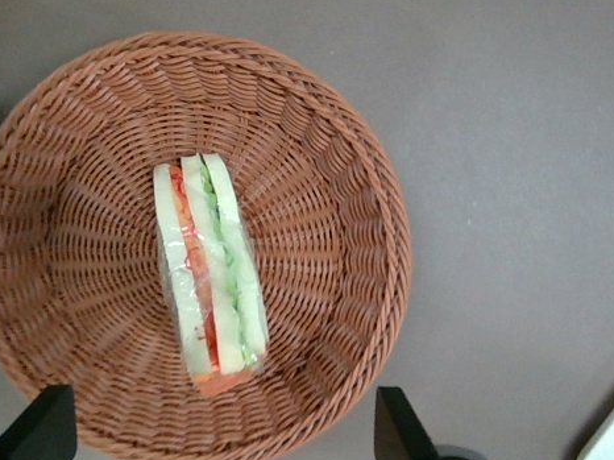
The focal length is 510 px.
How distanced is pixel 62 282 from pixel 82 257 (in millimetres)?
25

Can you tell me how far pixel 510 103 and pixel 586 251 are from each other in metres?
0.126

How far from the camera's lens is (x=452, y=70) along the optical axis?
0.372 metres

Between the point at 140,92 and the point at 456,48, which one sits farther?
the point at 456,48

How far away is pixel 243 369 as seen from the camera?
0.866 feet

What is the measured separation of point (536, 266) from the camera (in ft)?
1.307

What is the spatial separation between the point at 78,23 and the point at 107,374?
258mm

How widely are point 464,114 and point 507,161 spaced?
0.048 metres

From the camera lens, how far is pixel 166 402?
0.376 metres

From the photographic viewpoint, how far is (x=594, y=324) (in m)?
0.408

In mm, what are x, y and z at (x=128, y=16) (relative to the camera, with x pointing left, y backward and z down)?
(127, -352, -151)

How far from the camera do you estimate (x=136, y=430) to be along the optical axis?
353 mm

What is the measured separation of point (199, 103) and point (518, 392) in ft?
1.078

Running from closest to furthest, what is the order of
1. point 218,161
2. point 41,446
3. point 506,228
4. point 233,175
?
point 41,446, point 218,161, point 233,175, point 506,228

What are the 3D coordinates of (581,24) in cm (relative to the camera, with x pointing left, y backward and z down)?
(-19.2, -37.4, -14.5)

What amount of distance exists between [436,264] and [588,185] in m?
0.124

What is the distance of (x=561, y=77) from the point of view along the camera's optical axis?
0.378 m

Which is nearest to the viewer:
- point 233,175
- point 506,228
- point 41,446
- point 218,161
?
point 41,446

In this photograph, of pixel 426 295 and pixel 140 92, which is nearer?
pixel 140 92

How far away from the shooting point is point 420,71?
0.371 m

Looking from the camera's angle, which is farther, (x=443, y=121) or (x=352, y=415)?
(x=352, y=415)

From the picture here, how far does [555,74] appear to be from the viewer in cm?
37.8

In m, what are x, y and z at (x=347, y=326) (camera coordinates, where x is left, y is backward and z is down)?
(-0.028, -0.367, 0.068)
